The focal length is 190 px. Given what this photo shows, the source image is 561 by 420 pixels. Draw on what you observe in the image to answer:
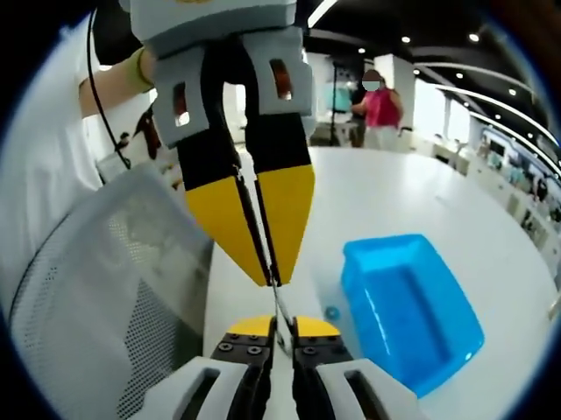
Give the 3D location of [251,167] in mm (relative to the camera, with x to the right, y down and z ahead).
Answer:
(-93, -169, 525)

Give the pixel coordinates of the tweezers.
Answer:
(279, 304)

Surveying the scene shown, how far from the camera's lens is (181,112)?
6.2 cm

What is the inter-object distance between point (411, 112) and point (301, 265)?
13.249ft

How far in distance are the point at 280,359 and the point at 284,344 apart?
0.63 inches

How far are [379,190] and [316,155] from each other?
297mm

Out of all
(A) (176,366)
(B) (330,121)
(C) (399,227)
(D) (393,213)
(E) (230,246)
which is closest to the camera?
(E) (230,246)

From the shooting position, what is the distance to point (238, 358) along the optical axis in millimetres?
58

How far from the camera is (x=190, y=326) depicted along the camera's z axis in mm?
172

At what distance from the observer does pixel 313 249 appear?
25.4cm

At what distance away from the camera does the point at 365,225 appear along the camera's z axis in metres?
0.297

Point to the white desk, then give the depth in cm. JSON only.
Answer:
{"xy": [377, 201], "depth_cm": 36.2}

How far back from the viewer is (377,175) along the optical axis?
48.5 centimetres

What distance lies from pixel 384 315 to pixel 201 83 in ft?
0.790

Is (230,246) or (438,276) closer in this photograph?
(230,246)

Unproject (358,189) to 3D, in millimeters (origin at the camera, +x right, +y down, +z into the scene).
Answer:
(178, -84, 407)

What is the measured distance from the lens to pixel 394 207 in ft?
1.122

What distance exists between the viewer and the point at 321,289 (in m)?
0.202

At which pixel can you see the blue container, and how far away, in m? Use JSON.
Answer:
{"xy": [412, 306], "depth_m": 0.165}

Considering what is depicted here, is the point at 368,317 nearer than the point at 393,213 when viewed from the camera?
Yes
